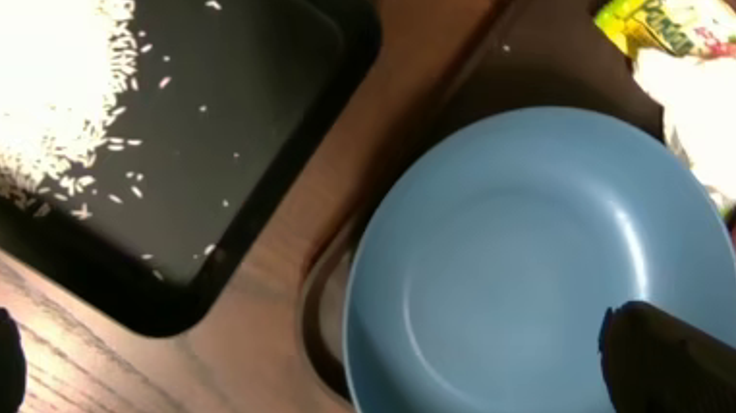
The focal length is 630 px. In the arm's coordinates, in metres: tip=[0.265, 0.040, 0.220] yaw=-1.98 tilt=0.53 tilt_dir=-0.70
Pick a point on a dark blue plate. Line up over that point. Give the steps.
Dark blue plate: at (545, 222)
Going straight down, the gripper lands at: (228, 205)
Error right in the image ≈ 0.171 m
Error up in the image ≈ -0.010 m
Image right, in the arm's axes = (cos(yaw), sin(yaw)) = (cos(-1.98), sin(-1.98)) = (-0.398, -0.917)
Image up, in the arm's axes = (-sin(yaw), cos(yaw)) = (0.917, -0.398)
Move = error right × image right + error up × image up = 0.171 × (-0.398, -0.917) + (-0.010) × (0.917, -0.398) = (-0.077, -0.153) m
New position = tip + move = (0.265, 0.040) + (-0.077, -0.153) = (0.188, -0.113) m
Length of the move = √((-0.077)² + (-0.153)²) = 0.171 m
Already lined up (within 0.02 m)? 0.171 ≥ 0.02, so no
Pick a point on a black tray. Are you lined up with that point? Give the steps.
Black tray: at (271, 58)
Going straight down, the gripper lands at: (228, 205)
Error right in the image ≈ 0.021 m
Error up in the image ≈ 0.075 m
Image right, in the arm's axes = (cos(yaw), sin(yaw)) = (cos(-1.98), sin(-1.98)) = (-0.398, -0.917)
Image up, in the arm's axes = (-sin(yaw), cos(yaw)) = (0.917, -0.398)
Move = error right × image right + error up × image up = 0.021 × (-0.398, -0.917) + 0.075 × (0.917, -0.398) = (0.060, -0.049) m
New position = tip + move = (0.265, 0.040) + (0.060, -0.049) = (0.325, -0.009) m
Length of the move = √(0.060² + (-0.049)²) = 0.077 m
Lined up (within 0.02 m)? 0.077 ≥ 0.02, so no
